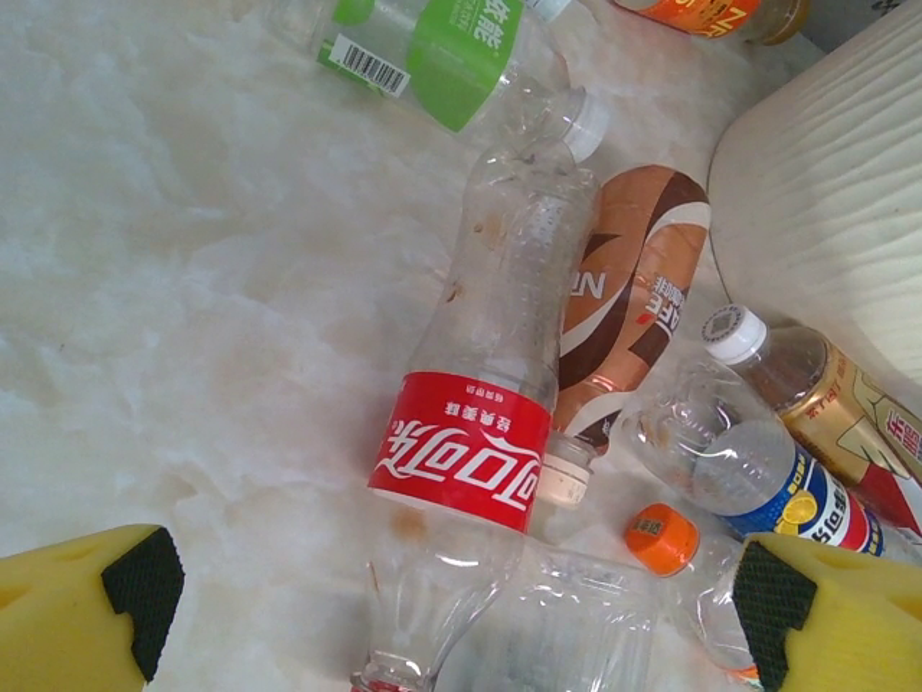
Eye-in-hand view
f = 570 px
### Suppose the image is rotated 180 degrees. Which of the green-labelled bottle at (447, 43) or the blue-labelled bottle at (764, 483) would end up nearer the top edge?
the blue-labelled bottle

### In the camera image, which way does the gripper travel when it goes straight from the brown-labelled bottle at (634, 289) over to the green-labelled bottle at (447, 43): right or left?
left

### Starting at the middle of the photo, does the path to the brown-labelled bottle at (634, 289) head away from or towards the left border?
away from

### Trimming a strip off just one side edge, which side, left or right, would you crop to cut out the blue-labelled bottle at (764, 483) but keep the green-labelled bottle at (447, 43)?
right

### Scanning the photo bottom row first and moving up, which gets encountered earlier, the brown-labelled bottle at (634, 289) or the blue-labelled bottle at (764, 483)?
the blue-labelled bottle

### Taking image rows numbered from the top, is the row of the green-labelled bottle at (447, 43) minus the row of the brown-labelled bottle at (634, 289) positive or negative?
negative

